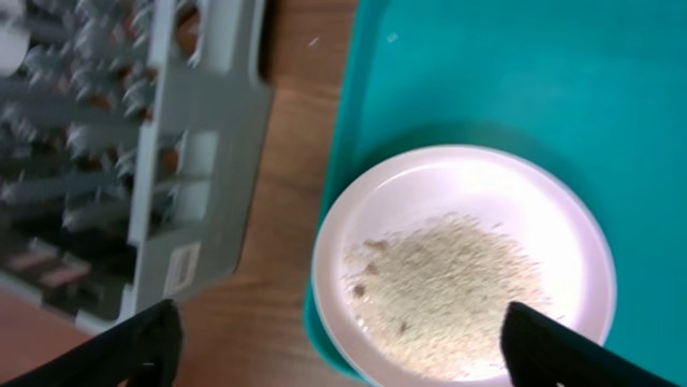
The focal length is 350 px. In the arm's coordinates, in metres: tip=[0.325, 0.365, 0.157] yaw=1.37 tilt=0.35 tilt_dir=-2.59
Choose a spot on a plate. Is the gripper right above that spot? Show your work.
Plate: at (476, 182)
Spot straight below the gripper: (395, 204)
Error right in the picture ≈ 0.051 m
Error up in the picture ≈ 0.019 m
Picture right, in the arm's axes = (cos(yaw), sin(yaw)) = (cos(1.37), sin(1.37)) = (0.199, 0.980)
Picture up, in the arm's axes = (-sin(yaw), cos(yaw)) = (-0.980, 0.199)
Move = error right × picture right + error up × picture up = 0.051 × (0.199, 0.980) + 0.019 × (-0.980, 0.199) = (-0.008, 0.054) m
Goal = tip + move = (0.325, 0.365) + (-0.008, 0.054) = (0.317, 0.419) m
Length of the move = √((-0.008)² + 0.054²) = 0.055 m
Lined up (within 0.02 m)? 0.055 ≥ 0.02, so no
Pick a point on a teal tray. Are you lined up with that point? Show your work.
Teal tray: at (544, 80)
Spot straight below the gripper: (395, 204)
Error right in the picture ≈ 0.087 m
Error up in the picture ≈ 0.082 m
Picture right, in the arm's axes = (cos(yaw), sin(yaw)) = (cos(1.37), sin(1.37)) = (0.199, 0.980)
Picture up, in the arm's axes = (-sin(yaw), cos(yaw)) = (-0.980, 0.199)
Move = error right × picture right + error up × picture up = 0.087 × (0.199, 0.980) + 0.082 × (-0.980, 0.199) = (-0.063, 0.102) m
Goal = tip + move = (0.325, 0.365) + (-0.063, 0.102) = (0.262, 0.467) m
Length of the move = √((-0.063)² + 0.102²) = 0.120 m
Lined up (within 0.02 m)? 0.120 ≥ 0.02, so no
